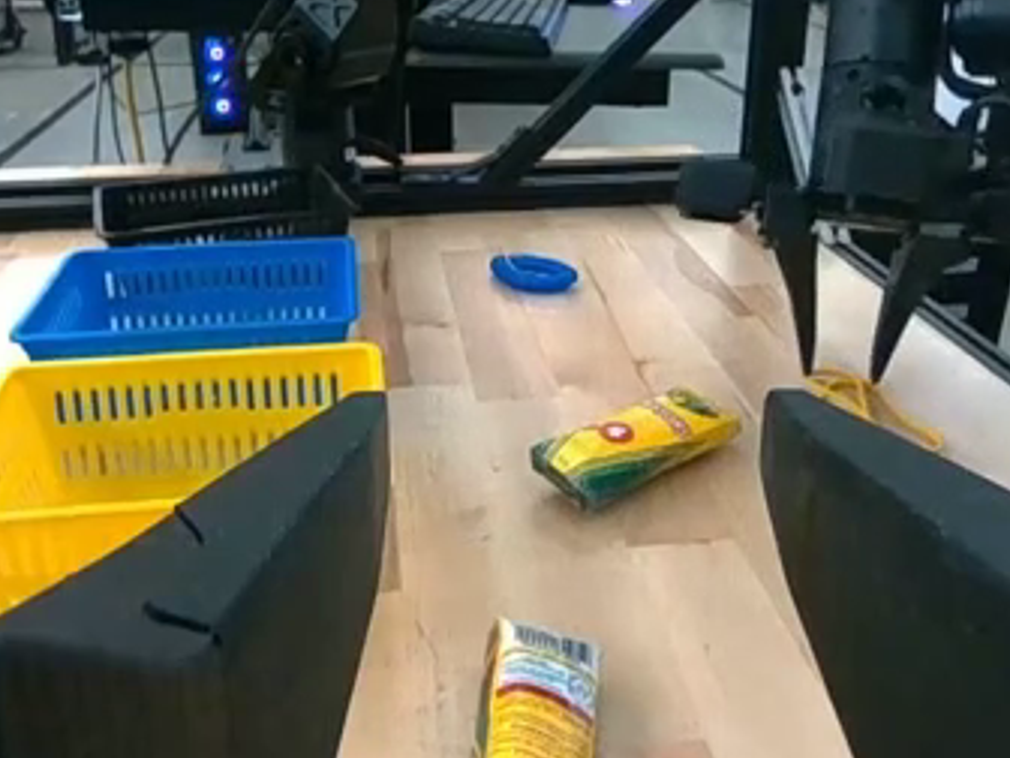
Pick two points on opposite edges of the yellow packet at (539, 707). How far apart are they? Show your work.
Real size ≈ 3.2 cm
Opposite edges: (483, 703), (594, 712)
Size in the image = √((594 - 483)² + (712 - 703)²) = 111 px
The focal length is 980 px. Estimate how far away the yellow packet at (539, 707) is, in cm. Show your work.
Depth = focal length × real size / size in the image = 980 × 3.2 / 111 = 28.3 cm
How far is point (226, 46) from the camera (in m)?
1.181
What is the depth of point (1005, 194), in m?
0.442
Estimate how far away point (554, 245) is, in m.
0.698
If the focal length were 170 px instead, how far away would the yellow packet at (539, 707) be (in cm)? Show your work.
Depth = focal length × real size / size in the image = 170 × 3.2 / 111 = 4.9 cm
